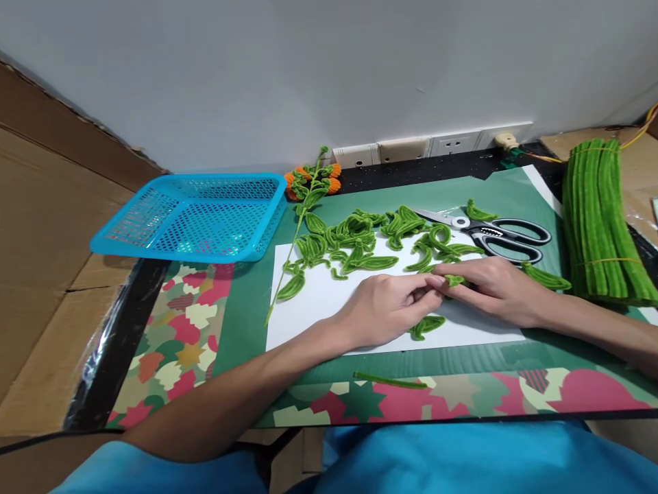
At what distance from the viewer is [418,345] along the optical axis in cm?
24.1

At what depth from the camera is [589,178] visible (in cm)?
24.9

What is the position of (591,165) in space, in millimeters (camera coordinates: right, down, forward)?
(357, -147, 252)

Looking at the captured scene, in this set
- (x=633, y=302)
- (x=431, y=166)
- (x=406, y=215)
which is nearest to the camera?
(x=633, y=302)

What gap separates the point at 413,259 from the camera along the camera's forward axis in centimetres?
29.7

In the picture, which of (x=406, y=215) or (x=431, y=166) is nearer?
(x=406, y=215)

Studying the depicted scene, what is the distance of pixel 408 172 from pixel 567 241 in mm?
278

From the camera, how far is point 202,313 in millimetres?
337

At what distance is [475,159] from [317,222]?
33.3 cm

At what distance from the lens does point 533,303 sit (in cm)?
18.2

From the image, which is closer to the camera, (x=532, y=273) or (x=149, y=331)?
(x=532, y=273)

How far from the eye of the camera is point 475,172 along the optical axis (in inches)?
13.89

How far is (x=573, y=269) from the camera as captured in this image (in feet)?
0.747

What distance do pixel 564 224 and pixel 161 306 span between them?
0.597 metres

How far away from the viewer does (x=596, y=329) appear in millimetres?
167

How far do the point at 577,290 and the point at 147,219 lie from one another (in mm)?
662

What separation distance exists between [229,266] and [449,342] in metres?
0.334

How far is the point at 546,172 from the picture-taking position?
31.4 cm

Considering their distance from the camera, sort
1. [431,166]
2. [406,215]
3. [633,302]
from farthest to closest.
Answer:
[431,166]
[406,215]
[633,302]

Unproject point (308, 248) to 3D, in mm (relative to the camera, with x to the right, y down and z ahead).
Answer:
(-27, 3, 332)

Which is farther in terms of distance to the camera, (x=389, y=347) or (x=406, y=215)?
(x=406, y=215)

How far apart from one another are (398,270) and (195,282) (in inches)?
12.28

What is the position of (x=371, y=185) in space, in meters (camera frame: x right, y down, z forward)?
(0.080, -0.149, 0.394)
